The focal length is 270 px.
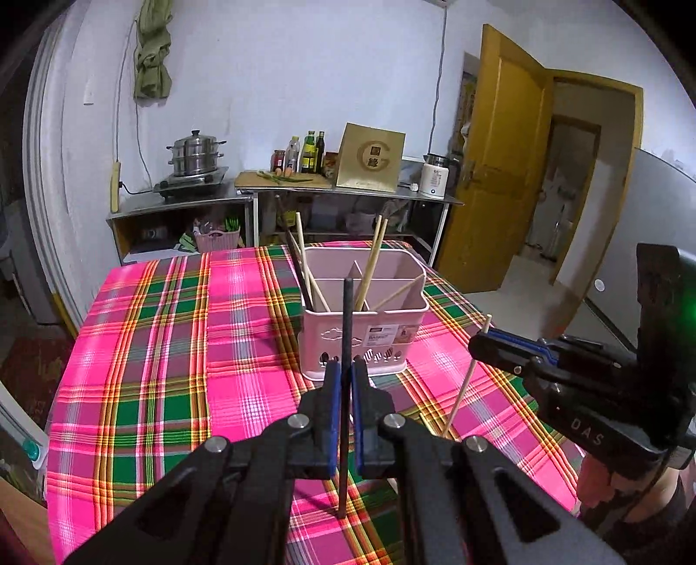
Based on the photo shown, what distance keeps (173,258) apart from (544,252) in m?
4.325

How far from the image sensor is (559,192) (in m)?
2.632

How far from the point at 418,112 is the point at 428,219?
2.419 ft

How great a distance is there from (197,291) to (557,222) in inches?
172.34

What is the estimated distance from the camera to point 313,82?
45.14 inches

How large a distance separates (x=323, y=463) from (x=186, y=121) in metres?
1.695

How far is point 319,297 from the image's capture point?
0.309m

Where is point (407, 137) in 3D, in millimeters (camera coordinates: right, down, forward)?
(415, -1048, 1485)

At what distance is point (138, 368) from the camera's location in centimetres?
28.6

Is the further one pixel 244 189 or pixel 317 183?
pixel 317 183

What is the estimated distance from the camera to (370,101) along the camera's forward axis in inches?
50.81

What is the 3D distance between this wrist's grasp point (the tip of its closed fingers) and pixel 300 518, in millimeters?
187

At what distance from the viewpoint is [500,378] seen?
0.360m

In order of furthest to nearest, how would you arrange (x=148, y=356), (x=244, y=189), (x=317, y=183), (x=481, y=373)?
(x=317, y=183) > (x=244, y=189) > (x=481, y=373) > (x=148, y=356)

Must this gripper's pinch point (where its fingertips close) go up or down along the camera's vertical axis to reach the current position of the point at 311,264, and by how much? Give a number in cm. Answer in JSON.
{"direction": "up", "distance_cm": 7.8}

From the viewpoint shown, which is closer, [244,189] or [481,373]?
[481,373]

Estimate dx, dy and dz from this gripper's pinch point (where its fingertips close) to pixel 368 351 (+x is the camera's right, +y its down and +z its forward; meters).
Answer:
(0.030, 0.030, 0.194)

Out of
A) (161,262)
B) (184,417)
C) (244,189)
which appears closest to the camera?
(184,417)

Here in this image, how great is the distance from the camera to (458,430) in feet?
0.934

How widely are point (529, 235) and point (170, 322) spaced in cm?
389.0

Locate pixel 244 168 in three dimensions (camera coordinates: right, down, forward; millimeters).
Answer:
(-579, -757, 1346)

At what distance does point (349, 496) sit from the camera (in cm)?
21.4

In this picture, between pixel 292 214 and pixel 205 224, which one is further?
pixel 292 214

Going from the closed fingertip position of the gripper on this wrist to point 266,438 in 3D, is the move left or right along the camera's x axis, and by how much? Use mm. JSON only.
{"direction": "left", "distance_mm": 23}

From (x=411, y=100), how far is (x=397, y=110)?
0.125 metres

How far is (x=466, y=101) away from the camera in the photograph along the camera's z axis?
1.359 metres

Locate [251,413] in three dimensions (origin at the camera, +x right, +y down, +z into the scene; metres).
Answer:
(-0.107, 0.133, 0.278)
